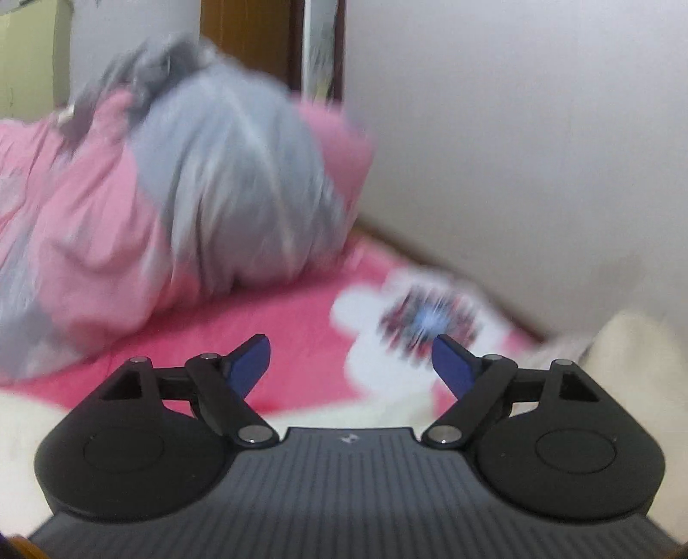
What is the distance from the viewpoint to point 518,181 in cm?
96.8

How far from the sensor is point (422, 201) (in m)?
1.38

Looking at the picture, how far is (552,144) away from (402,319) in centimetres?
86.1

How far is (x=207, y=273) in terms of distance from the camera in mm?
356

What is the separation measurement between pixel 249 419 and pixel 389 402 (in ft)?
0.76

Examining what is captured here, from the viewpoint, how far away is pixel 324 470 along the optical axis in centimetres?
4.8

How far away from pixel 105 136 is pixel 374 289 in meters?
0.45

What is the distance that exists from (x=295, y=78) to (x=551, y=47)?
6.285ft

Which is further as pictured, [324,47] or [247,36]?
[324,47]

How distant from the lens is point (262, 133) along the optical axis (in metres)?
0.34

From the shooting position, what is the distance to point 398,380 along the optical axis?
0.29 meters

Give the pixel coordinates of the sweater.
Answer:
(624,366)

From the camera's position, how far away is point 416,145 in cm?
130.3

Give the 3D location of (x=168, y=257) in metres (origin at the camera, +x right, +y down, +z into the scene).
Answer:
(-0.201, -0.009, 0.317)

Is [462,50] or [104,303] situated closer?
[104,303]

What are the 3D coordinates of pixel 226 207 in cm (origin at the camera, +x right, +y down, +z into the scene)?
(-13.2, -6.4, 32.6)

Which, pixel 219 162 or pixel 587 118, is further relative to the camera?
pixel 587 118

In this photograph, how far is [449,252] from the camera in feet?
4.37
